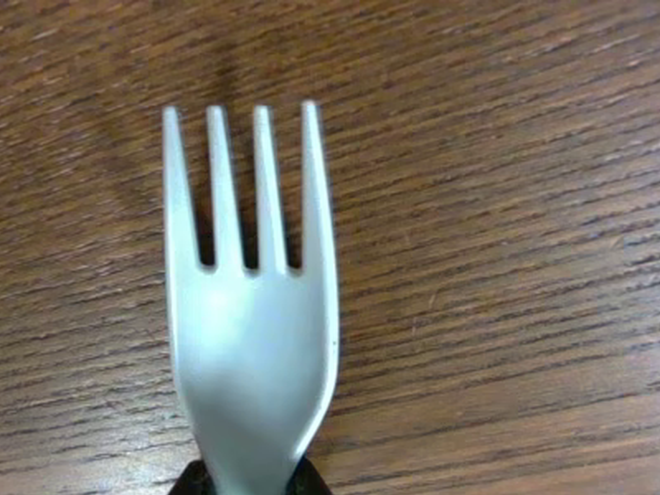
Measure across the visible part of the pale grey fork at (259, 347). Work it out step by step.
Actual size ≈ 2.6 cm
Edge pixels: (172, 351), (337, 345)
Apparent size = √((337 − 172)² + (351 − 345)²) = 165 px
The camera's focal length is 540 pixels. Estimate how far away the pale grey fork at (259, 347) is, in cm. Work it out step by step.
Depth = focal length × actual size ÷ apparent size = 540 × 2.6 ÷ 165 = 8.5 cm
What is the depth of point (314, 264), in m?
0.080
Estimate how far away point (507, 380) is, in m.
0.085
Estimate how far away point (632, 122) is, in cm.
6.8
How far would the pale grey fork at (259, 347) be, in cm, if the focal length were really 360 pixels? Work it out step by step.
Depth = focal length × actual size ÷ apparent size = 360 × 2.6 ÷ 165 = 5.7 cm
